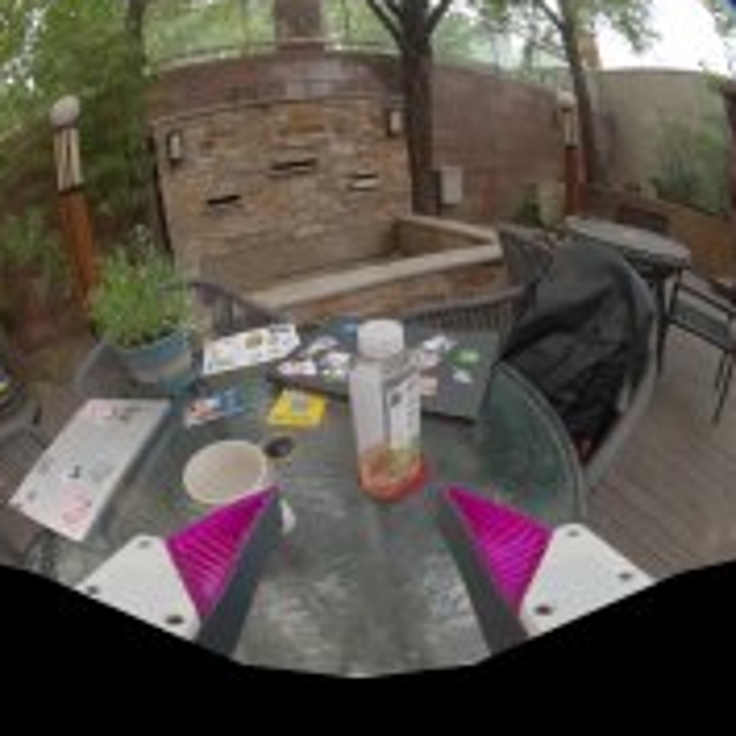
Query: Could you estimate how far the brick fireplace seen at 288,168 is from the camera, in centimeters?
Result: The depth is 299.6 cm.
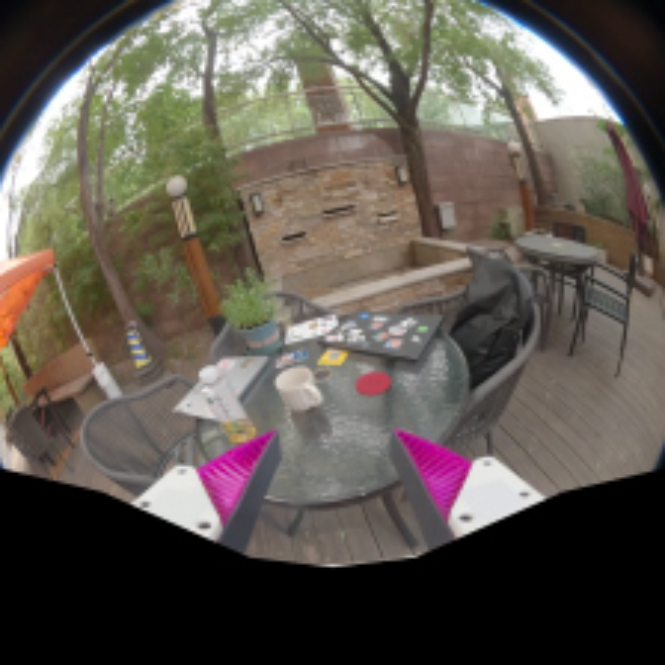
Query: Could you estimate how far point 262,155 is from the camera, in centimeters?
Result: The depth is 278.9 cm.
